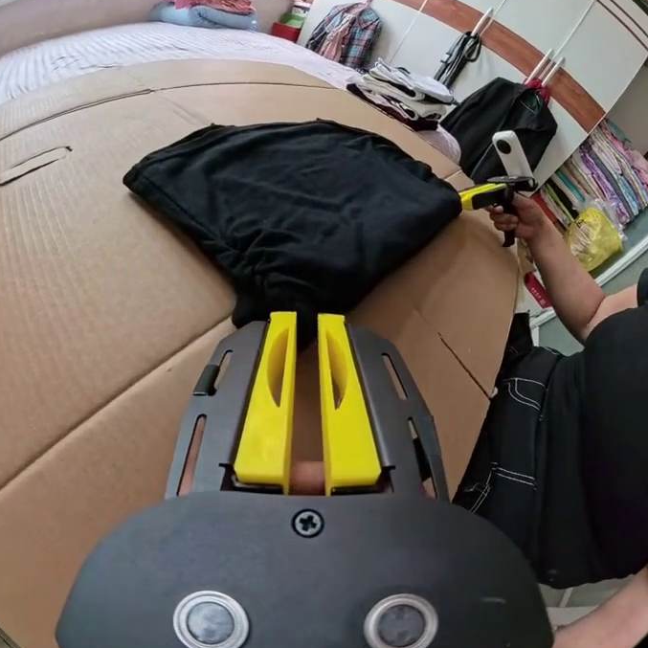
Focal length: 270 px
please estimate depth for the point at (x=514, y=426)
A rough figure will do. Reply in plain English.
The point at (x=514, y=426) appears at a camera distance of 29 centimeters.
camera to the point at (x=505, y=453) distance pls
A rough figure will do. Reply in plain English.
The z-distance from the camera to the point at (x=505, y=453) is 27 centimeters.
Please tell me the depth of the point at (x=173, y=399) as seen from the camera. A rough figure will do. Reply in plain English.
Seen from the camera, the point at (x=173, y=399) lies at a depth of 16 centimeters.
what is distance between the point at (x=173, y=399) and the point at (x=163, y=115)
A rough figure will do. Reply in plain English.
The real-world distance between the point at (x=173, y=399) and the point at (x=163, y=115) is approximately 45 centimeters.
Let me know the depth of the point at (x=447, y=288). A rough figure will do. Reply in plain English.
The depth at the point at (x=447, y=288) is 35 centimeters.
